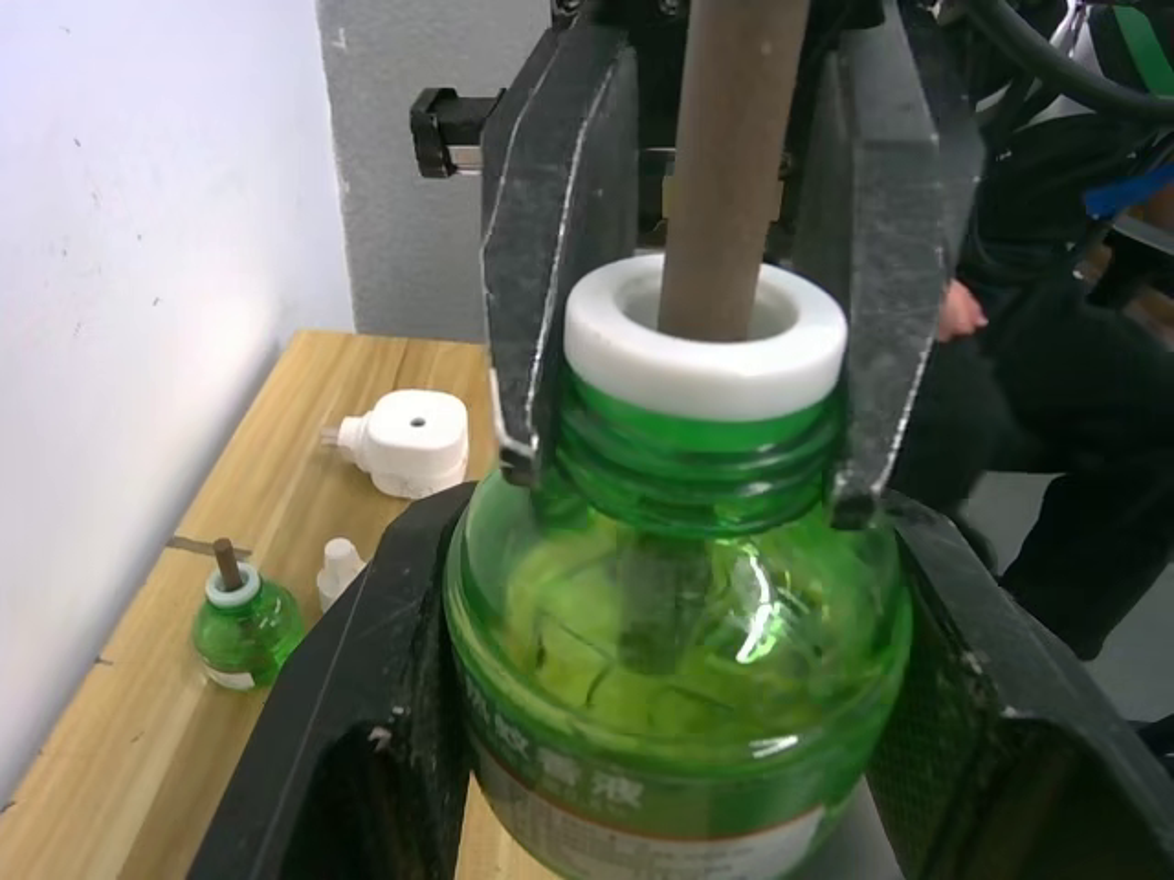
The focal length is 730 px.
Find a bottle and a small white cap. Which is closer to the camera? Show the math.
Bottle: pixel (246, 631), depth ~ 31.6 cm
Small white cap: pixel (776, 374), depth ~ 5.3 cm
Comparison: 5.3 < 31.6
Closer: small white cap
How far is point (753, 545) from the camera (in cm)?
6.1
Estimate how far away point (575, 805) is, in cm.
6.0
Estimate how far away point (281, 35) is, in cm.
53.7
